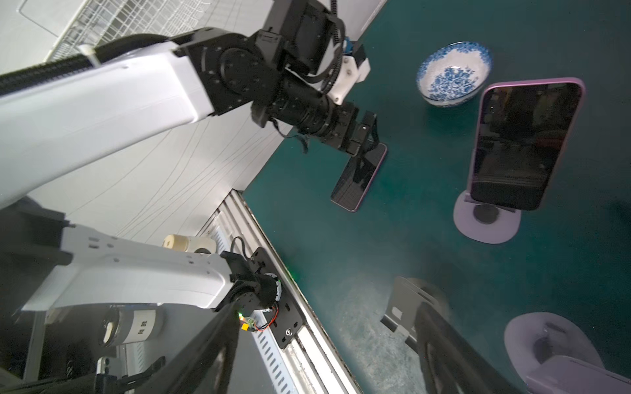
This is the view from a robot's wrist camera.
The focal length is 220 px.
> What would the camera-frame (x forward, y left, z up) coordinates of the pink-cased phone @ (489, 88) be, in cm, if you shifted the origin to the gripper's fingertips?
(11.9, -15.8, 14.3)
